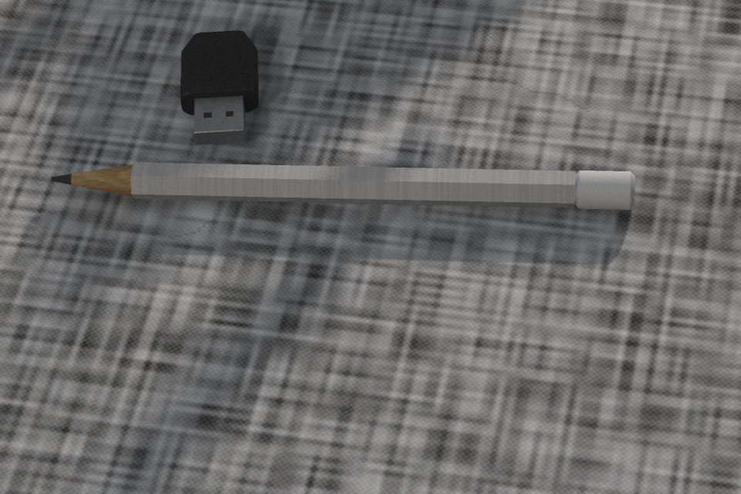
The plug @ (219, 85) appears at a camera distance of 0.627 m.
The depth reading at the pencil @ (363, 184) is 0.603 m.
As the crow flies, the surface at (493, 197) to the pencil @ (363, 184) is 0.030 m.
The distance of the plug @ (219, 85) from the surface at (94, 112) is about 0.033 m.
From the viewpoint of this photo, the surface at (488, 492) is 0.549 m away.
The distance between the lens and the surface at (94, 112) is 0.634 m.
